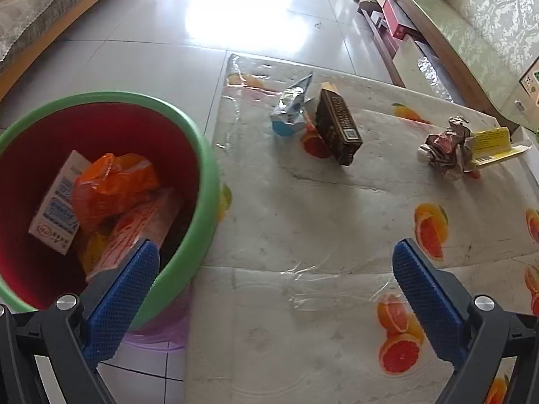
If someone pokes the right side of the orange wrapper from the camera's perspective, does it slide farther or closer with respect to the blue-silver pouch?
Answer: farther
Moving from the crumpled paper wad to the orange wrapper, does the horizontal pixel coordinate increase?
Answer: no
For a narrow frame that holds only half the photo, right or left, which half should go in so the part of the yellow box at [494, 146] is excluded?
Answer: left
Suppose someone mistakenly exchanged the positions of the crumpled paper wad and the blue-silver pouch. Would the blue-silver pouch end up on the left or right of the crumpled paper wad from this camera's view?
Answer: right
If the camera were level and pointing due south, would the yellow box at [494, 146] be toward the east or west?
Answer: west
